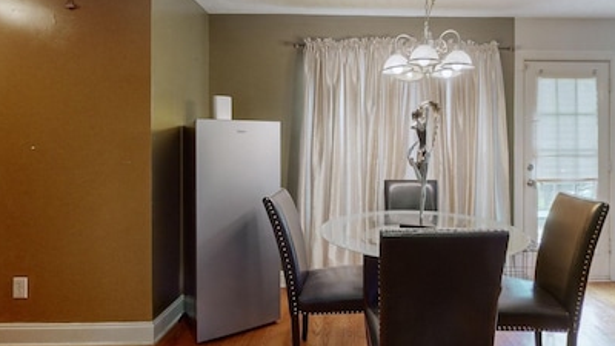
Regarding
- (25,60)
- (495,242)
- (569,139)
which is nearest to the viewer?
(495,242)

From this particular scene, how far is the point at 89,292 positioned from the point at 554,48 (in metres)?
3.90

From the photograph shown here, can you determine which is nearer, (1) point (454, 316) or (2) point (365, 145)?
(1) point (454, 316)

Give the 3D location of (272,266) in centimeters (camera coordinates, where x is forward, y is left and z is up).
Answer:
(289, 21, -63)

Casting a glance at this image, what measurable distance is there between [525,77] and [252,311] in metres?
2.84

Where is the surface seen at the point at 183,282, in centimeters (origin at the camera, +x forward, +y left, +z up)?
(315, 85, -77)

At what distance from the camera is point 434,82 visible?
331 centimetres

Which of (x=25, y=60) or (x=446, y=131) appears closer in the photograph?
(x=25, y=60)

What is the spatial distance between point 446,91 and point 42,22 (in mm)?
2799

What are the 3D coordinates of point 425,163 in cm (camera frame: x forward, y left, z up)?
(219, -66, 5)

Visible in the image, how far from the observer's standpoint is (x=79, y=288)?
273 centimetres

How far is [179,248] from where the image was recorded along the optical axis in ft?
9.99

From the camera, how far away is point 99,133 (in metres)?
2.63

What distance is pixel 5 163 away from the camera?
105 inches

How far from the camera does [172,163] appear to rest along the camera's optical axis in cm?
289

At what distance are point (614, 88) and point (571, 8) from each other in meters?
0.84

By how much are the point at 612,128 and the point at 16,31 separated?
14.4 feet

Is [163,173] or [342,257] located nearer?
[163,173]

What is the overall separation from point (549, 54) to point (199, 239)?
3.15 meters

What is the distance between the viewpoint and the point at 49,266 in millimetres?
2728

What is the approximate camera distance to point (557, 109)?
327cm

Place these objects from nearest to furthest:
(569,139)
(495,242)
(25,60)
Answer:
1. (495,242)
2. (25,60)
3. (569,139)

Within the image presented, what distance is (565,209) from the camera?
2.00m
